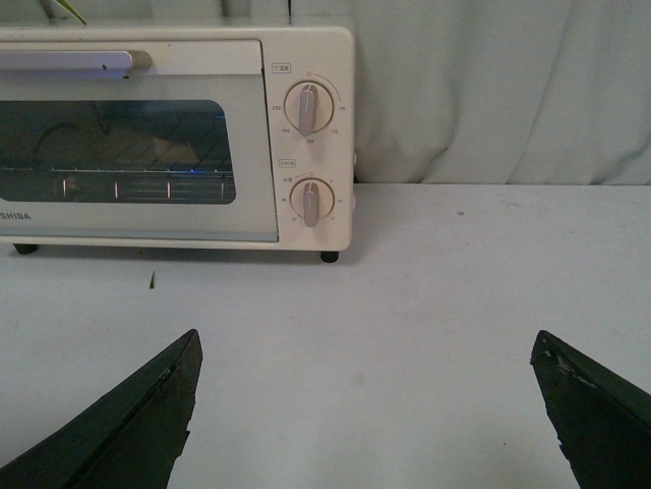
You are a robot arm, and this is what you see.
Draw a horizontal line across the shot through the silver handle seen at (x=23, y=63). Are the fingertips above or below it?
below

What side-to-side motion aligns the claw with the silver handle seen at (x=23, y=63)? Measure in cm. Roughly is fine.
left by 22

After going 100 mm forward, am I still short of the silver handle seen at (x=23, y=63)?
yes

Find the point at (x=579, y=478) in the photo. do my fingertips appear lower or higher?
higher

